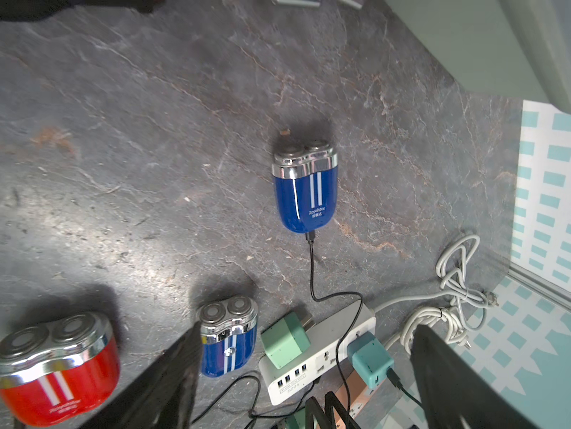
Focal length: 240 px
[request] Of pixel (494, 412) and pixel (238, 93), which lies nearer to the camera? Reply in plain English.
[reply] Pixel (494, 412) sits closer.
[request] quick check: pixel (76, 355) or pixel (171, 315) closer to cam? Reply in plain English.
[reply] Pretty sure it's pixel (76, 355).
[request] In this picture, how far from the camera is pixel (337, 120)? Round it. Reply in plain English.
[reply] Close to 0.21 meters.
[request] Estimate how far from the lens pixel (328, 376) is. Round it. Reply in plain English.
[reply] It's about 0.39 meters away.
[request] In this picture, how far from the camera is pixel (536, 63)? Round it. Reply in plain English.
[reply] It's roughly 0.13 meters from the lens.
